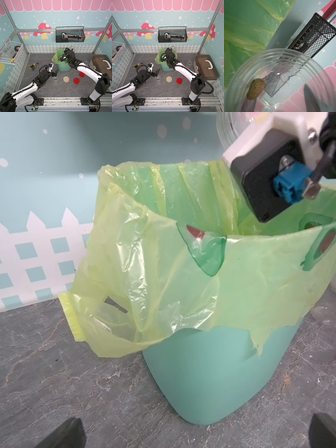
**Question:** Estimate the camera's range to the bin at <203, 375>.
**Answer:** 21.3 centimetres

**Question:** Determine the left-right offset of the bin at <203, 375> from the fingertips.
**Answer:** Right: 0.9 centimetres

